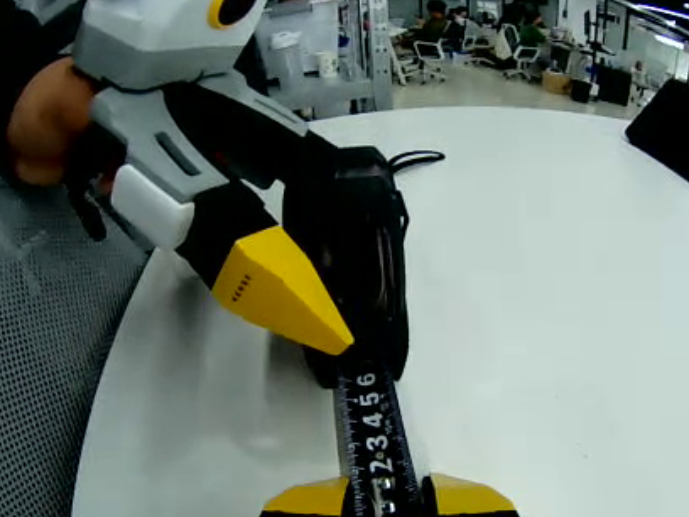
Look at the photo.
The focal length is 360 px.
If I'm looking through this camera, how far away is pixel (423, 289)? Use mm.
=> 194 millimeters.
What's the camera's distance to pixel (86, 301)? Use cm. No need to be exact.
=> 20 centimeters.
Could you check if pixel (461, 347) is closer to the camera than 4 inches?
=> Nope.
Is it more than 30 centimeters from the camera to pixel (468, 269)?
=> Nope.
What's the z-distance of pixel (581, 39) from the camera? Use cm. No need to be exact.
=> 354 centimeters.
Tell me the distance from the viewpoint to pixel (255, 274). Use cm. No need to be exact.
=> 10 centimeters.
